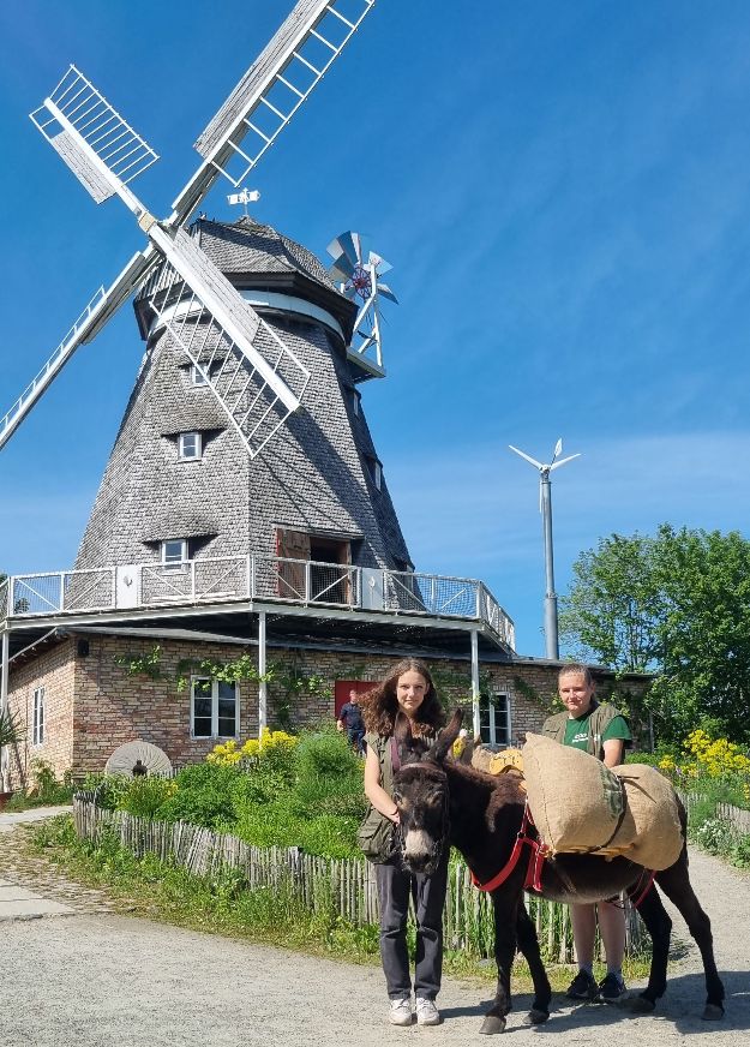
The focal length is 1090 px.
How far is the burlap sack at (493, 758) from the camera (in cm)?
614.8
